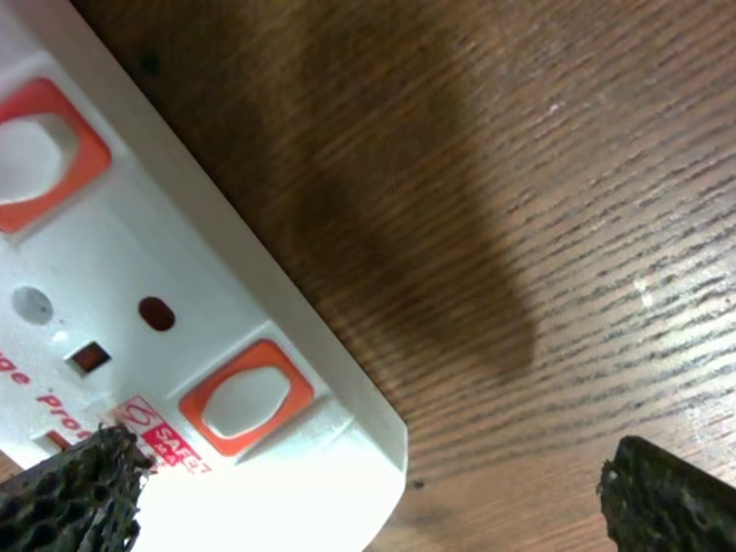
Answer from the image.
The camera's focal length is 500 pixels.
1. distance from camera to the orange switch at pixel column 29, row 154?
About 0.075m
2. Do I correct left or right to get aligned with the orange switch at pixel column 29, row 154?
Left
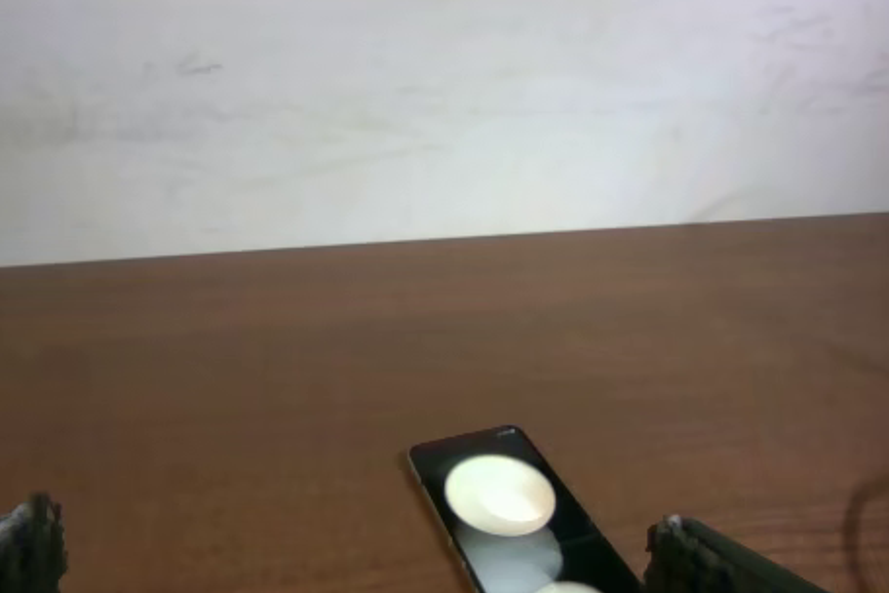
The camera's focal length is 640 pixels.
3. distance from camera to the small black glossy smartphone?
About 0.284m
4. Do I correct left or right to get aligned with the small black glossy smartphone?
Right
